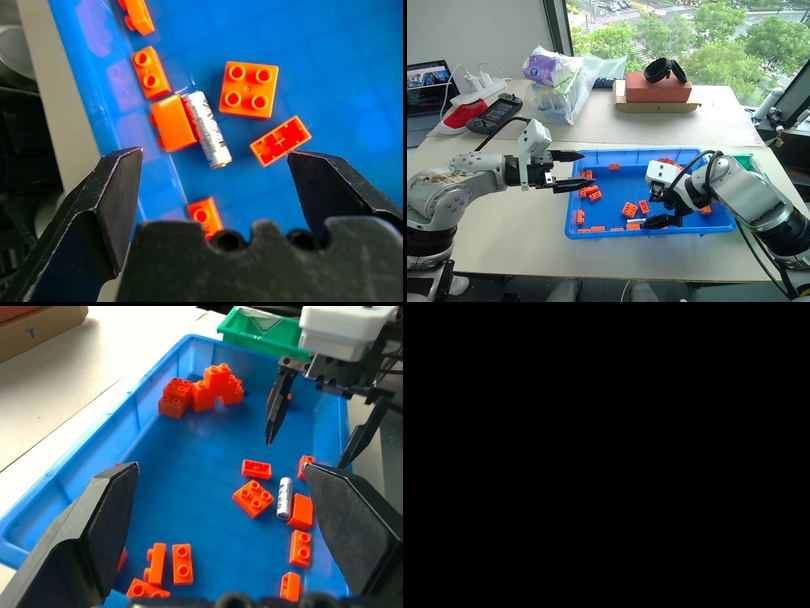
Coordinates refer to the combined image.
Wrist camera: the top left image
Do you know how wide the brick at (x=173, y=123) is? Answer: About 20mm.
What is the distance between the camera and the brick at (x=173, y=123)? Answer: Estimated at 151mm.
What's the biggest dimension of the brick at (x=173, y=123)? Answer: Around 32mm, longest side.
